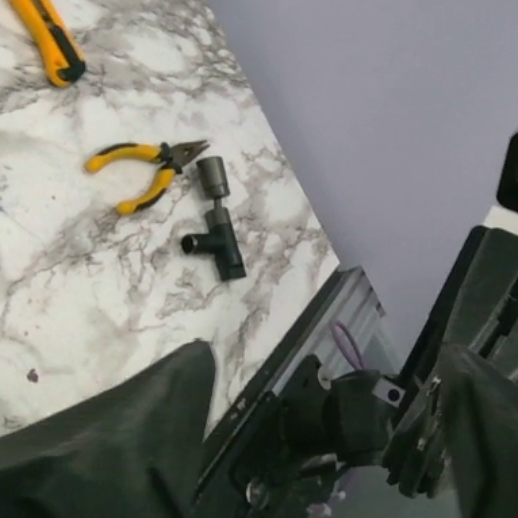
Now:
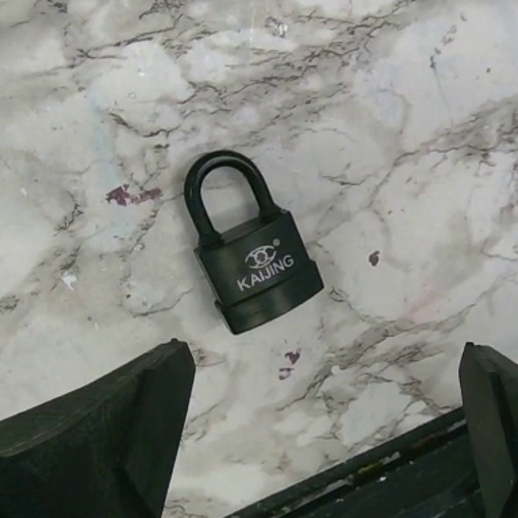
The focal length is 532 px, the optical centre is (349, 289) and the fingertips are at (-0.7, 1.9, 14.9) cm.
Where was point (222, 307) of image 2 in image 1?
out of view
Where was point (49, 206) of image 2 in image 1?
out of view
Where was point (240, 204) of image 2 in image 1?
out of view
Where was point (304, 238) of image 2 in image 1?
out of view
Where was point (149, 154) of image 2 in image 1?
out of view
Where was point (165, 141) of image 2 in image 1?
out of view
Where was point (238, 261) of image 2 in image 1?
out of view
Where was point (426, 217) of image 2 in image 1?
[64, 323]
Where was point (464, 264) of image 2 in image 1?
[121, 345]
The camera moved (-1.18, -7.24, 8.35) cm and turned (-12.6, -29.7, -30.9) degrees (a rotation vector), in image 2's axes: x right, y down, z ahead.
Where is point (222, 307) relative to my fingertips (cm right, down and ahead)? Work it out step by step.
Match in image 1: out of view, so can't triangulate
Depth ≈ 27.3 cm
Right of the camera = (x - centre x) · depth / focal length = (222 - 349) · 27.3 / 532 = -6.5 cm
Down from the camera = (y - centre y) · depth / focal length = (307 - 289) · 27.3 / 532 = 0.9 cm
Offset = (right, down, depth) - fingertips = (-6.5, 0.9, 27.3) - (-0.7, 1.9, 14.9) = (-5.8, -1.0, 12.4) cm
Between the fingers? no
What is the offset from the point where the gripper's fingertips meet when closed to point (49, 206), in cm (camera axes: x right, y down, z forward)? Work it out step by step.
Match in image 1: out of view, so can't triangulate
Depth ≈ 24.1 cm
Right of the camera ≈ -13.8 cm
Down from the camera ≈ -3.8 cm
Offset = (right, down, depth) - fingertips = (-13.8, -3.8, 24.1) - (-0.7, 1.9, 14.9) = (-13.1, -5.7, 9.2) cm
Between the fingers? no
